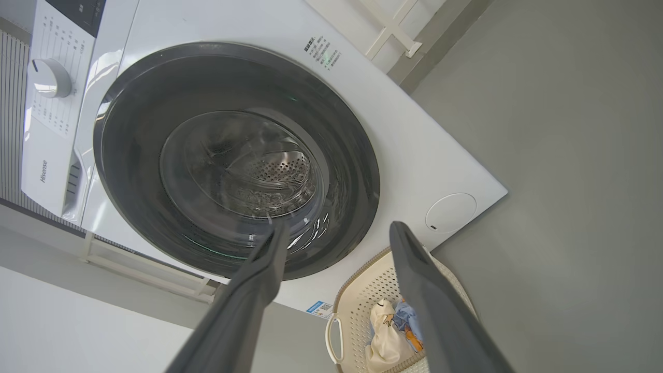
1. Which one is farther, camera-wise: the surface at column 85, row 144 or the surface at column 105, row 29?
the surface at column 85, row 144
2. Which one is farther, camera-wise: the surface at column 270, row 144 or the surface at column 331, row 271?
the surface at column 331, row 271
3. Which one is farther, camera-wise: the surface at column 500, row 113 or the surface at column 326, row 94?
the surface at column 500, row 113
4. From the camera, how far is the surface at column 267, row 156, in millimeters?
477 millimetres
